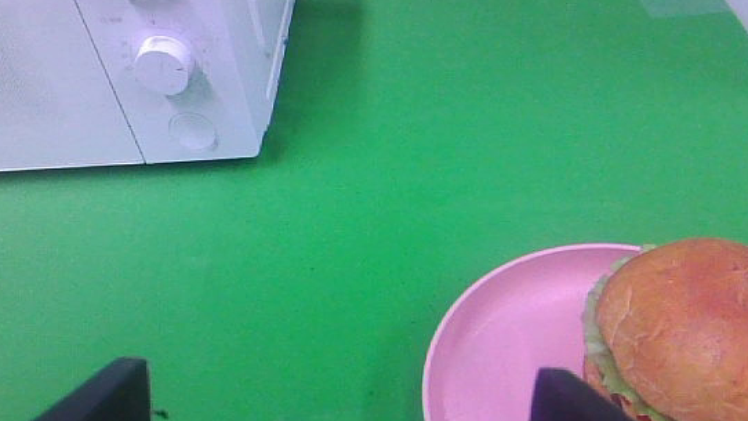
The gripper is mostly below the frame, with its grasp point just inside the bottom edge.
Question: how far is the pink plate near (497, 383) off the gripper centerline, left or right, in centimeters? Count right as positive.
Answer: +8.9

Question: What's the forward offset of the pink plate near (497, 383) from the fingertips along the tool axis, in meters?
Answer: 0.227

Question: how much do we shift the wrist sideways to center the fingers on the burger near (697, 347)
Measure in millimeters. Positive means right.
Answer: +149

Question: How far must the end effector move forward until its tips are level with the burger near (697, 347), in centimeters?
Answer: 14.9

